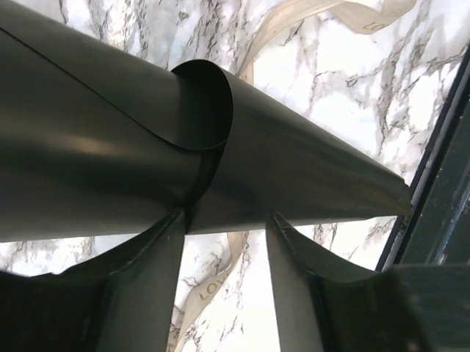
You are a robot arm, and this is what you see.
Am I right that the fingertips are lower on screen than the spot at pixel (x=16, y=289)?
no
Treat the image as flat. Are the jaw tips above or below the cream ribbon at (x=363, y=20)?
below
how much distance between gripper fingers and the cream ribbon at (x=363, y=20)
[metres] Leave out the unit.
0.211
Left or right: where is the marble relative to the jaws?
right
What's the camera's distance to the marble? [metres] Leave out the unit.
0.263
